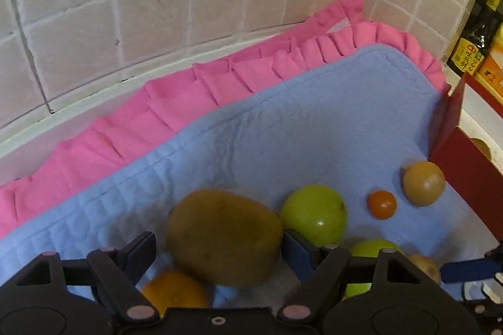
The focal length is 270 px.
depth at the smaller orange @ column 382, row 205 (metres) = 0.186
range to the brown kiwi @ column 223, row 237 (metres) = 0.128
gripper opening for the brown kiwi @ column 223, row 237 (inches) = 2.3
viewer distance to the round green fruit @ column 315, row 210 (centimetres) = 15.6
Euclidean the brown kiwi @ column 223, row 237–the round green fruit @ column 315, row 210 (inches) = 2.5
